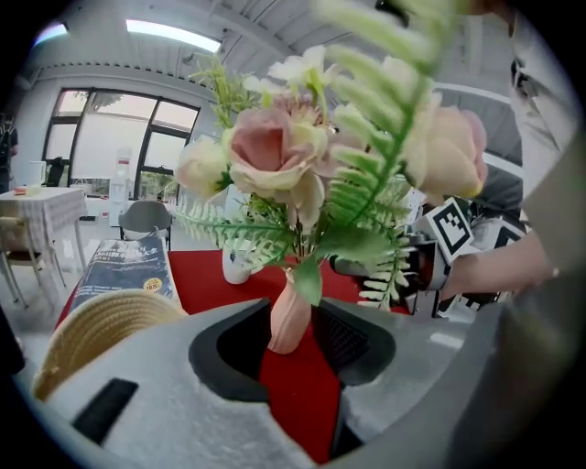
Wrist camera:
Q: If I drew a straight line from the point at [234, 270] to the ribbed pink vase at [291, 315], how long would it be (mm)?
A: approximately 183mm
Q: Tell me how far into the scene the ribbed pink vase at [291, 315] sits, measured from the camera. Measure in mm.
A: approximately 171mm
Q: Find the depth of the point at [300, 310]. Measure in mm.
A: approximately 172mm
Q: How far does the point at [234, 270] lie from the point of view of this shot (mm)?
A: approximately 296mm
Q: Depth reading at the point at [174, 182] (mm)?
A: approximately 2313mm
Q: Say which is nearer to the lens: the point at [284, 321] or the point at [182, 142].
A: the point at [284, 321]
